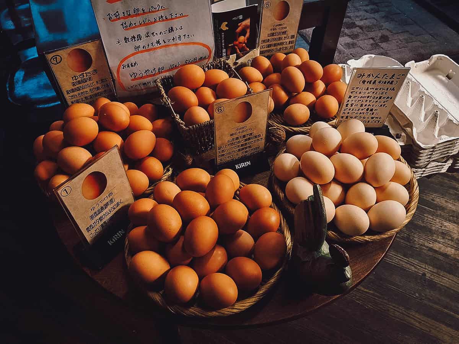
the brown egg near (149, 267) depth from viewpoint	71.9 cm
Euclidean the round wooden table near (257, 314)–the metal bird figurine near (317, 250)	14.7 cm
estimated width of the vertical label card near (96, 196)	10.6 cm
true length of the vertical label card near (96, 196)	15.2 cm
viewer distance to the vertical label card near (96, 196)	74.8 cm
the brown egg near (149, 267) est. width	5.0 cm
